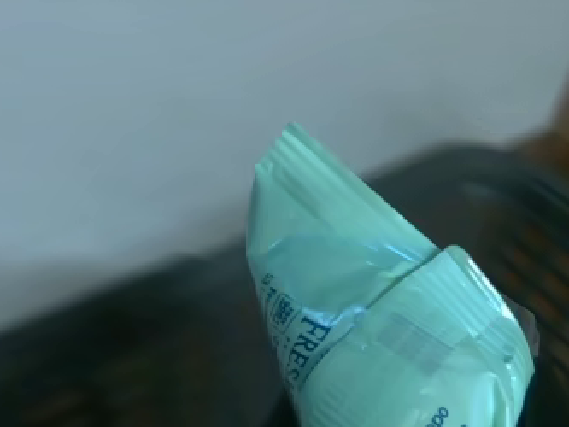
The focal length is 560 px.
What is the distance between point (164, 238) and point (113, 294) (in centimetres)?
26.2

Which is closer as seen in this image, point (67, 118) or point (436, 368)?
point (436, 368)

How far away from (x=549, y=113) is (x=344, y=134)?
0.518 metres

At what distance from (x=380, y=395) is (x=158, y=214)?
50.2 cm

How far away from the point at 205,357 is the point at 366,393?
295 mm

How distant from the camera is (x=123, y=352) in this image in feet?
1.058

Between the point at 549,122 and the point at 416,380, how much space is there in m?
1.025

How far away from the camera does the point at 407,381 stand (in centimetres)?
7.1

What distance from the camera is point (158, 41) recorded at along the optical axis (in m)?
0.438

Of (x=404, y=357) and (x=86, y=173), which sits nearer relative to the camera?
(x=404, y=357)

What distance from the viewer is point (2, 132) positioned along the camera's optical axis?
415mm

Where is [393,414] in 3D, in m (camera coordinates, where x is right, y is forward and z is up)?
(0.014, 0.070, -0.025)

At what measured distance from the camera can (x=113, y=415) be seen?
0.343 m

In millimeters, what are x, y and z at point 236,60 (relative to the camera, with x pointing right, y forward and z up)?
(-41, 492, 134)

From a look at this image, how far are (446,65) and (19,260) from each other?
0.516 metres

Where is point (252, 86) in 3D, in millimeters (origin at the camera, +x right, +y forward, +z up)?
(-29, 521, 118)

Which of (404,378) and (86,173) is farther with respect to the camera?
(86,173)

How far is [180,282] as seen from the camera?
326mm

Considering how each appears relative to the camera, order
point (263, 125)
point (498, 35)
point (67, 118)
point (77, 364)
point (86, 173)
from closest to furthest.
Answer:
point (77, 364) < point (67, 118) < point (86, 173) < point (263, 125) < point (498, 35)

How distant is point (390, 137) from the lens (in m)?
0.708

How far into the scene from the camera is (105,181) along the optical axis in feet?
1.621

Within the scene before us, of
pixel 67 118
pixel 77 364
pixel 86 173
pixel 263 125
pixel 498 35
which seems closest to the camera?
pixel 77 364

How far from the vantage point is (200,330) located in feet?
1.122
